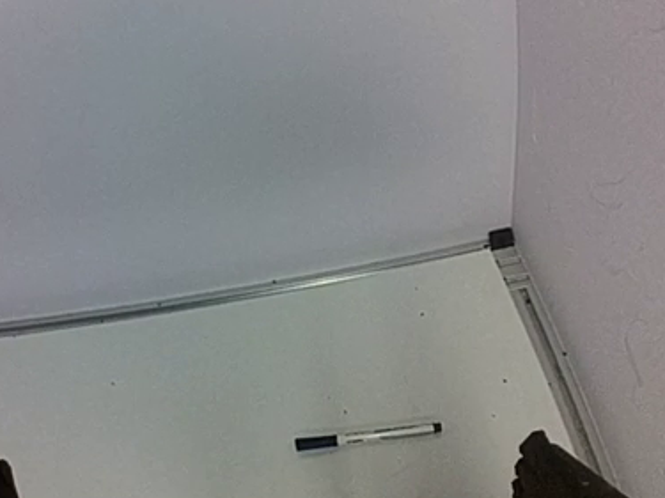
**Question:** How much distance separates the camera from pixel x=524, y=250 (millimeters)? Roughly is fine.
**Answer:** 722

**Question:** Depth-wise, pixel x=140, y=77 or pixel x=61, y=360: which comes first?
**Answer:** pixel x=140, y=77

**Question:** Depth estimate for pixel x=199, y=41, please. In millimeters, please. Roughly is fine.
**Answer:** 551

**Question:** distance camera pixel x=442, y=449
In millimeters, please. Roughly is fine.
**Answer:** 558

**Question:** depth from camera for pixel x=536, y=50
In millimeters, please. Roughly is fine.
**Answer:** 543

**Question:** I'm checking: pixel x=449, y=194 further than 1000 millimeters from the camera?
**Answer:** no

